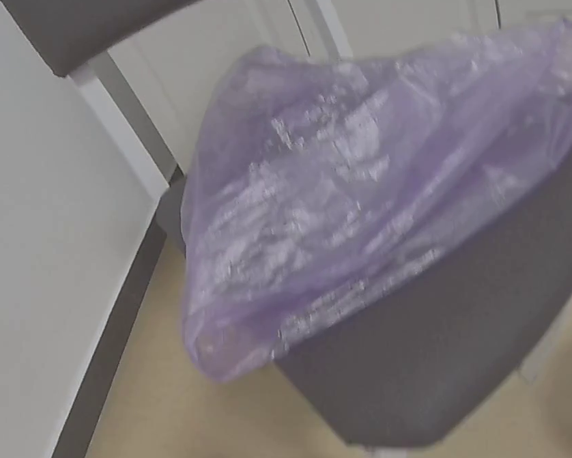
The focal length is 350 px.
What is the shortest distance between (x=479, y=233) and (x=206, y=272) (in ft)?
0.563

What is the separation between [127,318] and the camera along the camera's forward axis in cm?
86.6

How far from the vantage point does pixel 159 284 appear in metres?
0.994

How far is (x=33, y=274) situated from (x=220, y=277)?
0.625 m

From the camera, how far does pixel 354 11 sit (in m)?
0.689

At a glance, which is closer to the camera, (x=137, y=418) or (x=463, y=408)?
(x=463, y=408)

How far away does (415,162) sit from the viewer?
0.700ft

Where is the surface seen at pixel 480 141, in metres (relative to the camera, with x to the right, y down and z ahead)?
(0.120, -0.056, 0.219)

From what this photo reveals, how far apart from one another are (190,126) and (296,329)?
77.0 centimetres

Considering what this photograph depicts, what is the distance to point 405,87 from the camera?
24.6cm

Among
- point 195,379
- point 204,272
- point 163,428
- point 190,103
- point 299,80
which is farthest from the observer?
point 190,103

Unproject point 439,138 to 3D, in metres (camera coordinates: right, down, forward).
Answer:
(0.095, -0.057, 0.222)

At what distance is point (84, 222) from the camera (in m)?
0.791

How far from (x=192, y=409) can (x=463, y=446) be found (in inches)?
19.92

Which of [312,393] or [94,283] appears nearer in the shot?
[312,393]

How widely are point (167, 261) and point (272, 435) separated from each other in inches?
26.03

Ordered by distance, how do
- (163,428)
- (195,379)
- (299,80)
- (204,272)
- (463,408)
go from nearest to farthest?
(463,408)
(204,272)
(299,80)
(163,428)
(195,379)

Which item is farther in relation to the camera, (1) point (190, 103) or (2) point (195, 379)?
(1) point (190, 103)

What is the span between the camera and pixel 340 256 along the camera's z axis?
0.621 ft

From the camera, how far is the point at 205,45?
733mm

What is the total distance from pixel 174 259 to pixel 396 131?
3.008ft

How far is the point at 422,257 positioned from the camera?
20.0 cm

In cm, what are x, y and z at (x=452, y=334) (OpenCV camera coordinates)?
(8.8, 4.9, 17.7)
